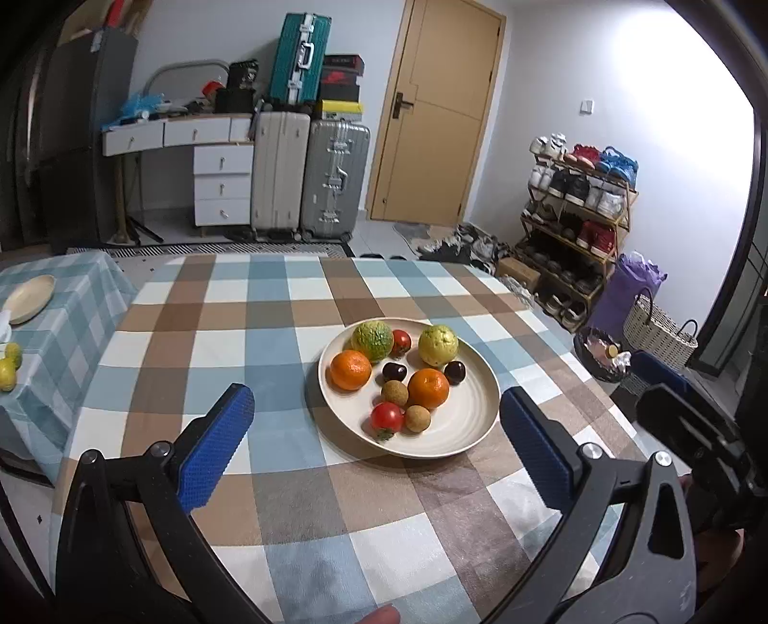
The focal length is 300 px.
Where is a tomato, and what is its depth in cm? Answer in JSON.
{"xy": [388, 419], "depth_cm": 24.7}
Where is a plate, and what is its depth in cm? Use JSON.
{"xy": [465, 419], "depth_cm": 28.7}
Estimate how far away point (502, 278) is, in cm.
155.6
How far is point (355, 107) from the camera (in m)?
1.516
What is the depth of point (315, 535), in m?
0.167
